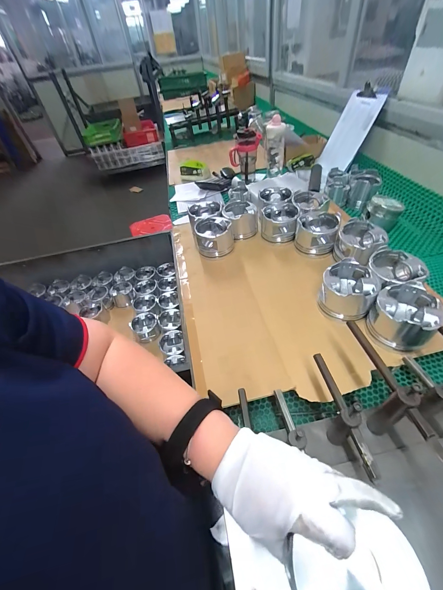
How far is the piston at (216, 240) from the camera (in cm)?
67.5
